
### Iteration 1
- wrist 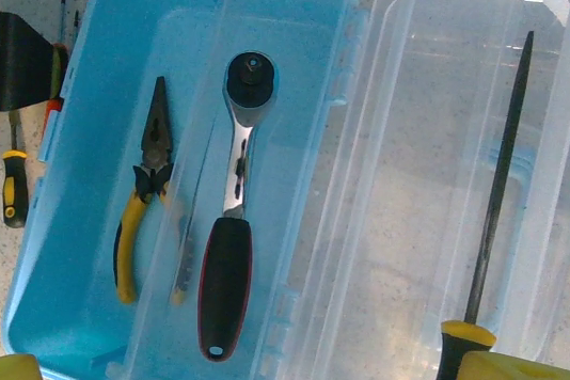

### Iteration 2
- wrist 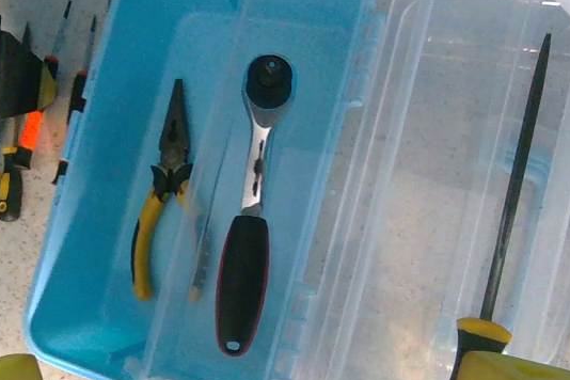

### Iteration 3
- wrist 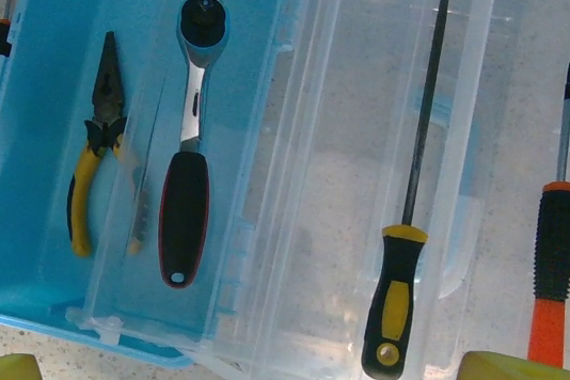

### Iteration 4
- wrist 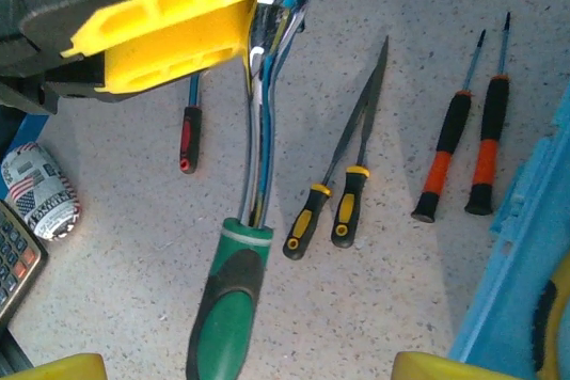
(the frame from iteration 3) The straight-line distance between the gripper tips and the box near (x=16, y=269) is 23.6 centimetres.
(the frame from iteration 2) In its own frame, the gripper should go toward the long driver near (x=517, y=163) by 10.2 centimetres right and 2.2 centimetres up.
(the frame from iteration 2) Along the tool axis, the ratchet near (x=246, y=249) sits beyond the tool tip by 10.7 centimetres.
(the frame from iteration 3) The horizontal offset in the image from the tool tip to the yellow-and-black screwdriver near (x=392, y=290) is 5.6 centimetres right.
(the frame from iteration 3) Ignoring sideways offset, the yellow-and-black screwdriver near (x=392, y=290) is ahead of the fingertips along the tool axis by 6.4 centimetres.
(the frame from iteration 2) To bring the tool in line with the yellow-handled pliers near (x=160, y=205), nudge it left.
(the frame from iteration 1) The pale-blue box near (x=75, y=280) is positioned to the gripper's left.
